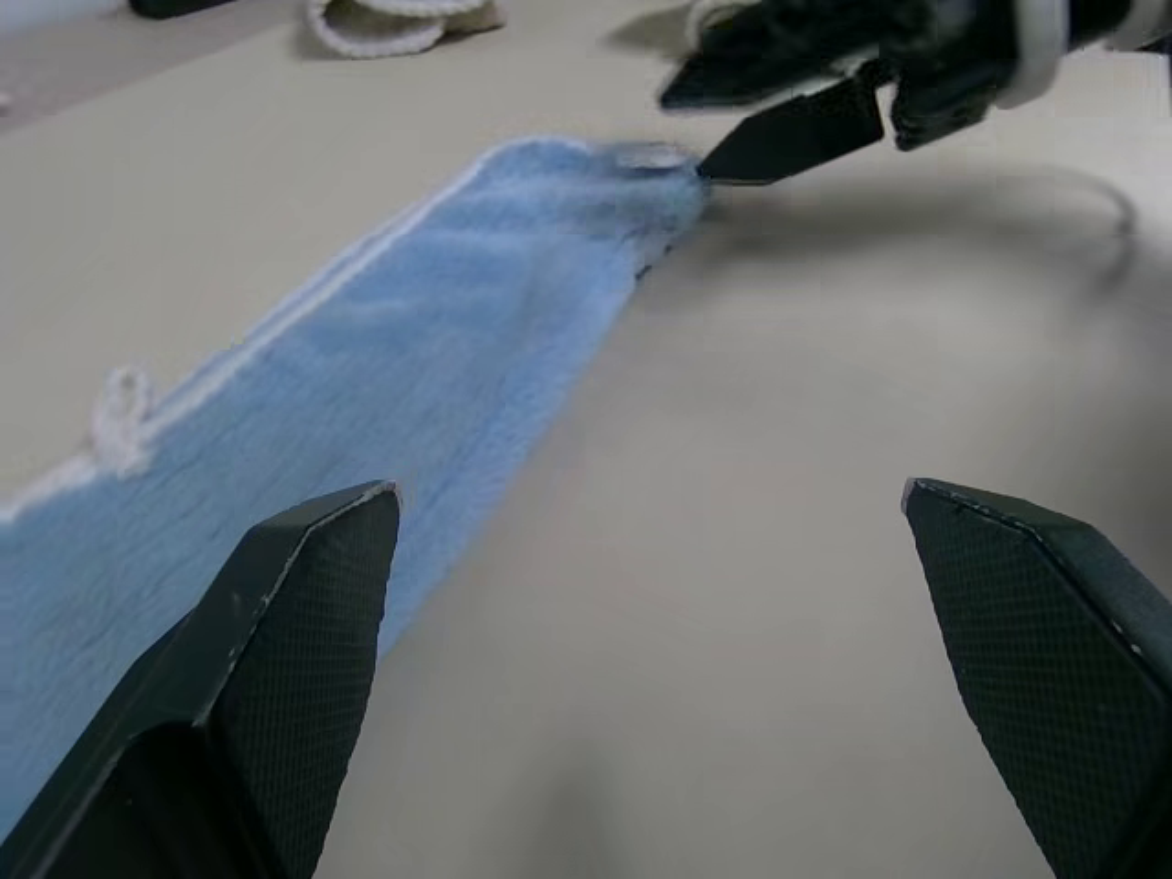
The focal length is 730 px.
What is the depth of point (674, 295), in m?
0.256
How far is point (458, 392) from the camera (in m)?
0.219
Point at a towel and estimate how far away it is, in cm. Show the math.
Position in the image: (356, 28)
Opposite edges: (312, 29), (486, 29)
Size in the image = 486 - 312 = 174 px
Actual size: about 11.7 cm
Distance from the camera = focal length * actual size / size in the image = 730 * 11.7 / 174 = 49.1 cm
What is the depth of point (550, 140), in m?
0.325
